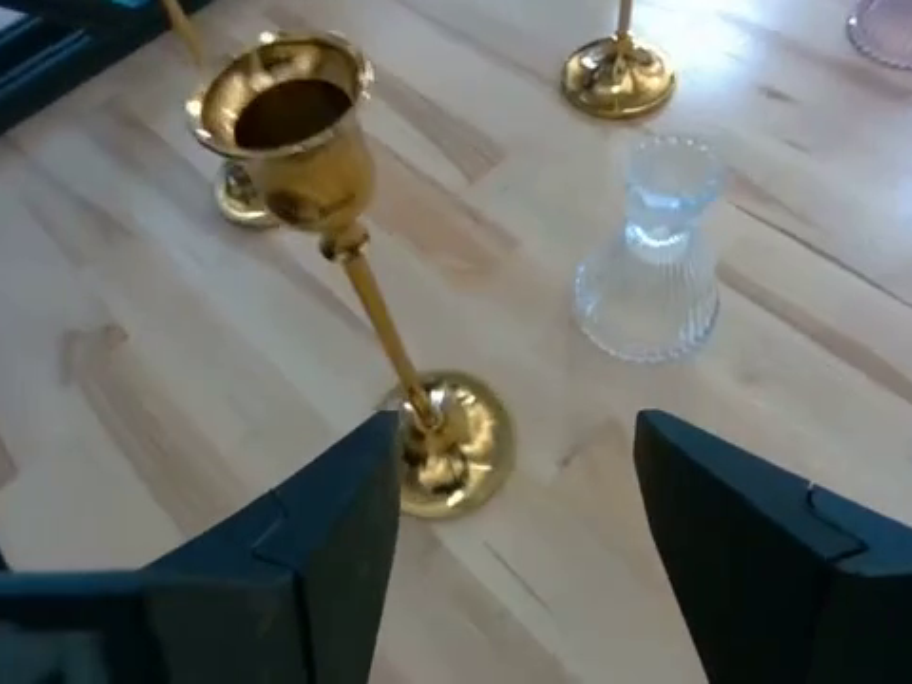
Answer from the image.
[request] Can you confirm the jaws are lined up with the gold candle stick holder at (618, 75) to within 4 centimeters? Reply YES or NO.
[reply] NO
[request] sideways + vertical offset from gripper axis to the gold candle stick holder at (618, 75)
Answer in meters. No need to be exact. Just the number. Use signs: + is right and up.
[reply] [0.07, 0.07]
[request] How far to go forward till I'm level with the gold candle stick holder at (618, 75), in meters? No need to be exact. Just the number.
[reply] 0.29
